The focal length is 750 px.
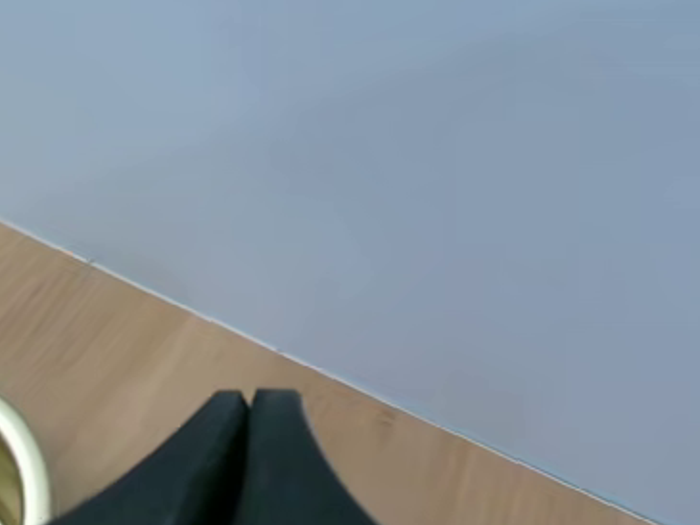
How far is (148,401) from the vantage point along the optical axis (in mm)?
367

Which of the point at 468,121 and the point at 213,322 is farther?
the point at 213,322

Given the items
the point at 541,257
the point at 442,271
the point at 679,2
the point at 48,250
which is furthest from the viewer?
the point at 48,250

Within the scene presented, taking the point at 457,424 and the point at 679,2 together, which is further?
the point at 457,424

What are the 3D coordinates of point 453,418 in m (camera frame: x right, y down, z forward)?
(0.054, 0.081, 0.395)

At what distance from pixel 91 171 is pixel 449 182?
0.763 feet

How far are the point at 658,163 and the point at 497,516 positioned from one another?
18.6 cm

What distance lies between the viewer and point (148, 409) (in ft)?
1.193

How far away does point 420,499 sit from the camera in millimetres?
355

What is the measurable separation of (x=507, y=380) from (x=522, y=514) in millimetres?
63

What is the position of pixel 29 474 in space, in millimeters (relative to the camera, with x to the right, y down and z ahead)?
(-111, 74, 260)

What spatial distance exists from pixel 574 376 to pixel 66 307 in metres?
0.260

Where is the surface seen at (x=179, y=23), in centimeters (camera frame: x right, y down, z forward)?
(-7.8, -10.9, 33.1)

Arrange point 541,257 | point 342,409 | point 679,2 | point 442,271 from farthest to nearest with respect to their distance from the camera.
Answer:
point 342,409, point 442,271, point 541,257, point 679,2

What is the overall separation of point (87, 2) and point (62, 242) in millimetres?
146

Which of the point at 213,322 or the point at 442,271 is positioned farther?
the point at 213,322

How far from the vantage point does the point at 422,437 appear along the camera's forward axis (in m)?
0.377

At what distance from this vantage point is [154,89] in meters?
0.367

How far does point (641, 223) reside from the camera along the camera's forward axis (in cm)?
27.4

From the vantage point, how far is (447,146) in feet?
0.973

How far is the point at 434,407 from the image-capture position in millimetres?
400

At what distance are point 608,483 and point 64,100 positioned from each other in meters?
0.350

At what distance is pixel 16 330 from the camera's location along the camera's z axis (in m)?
0.382
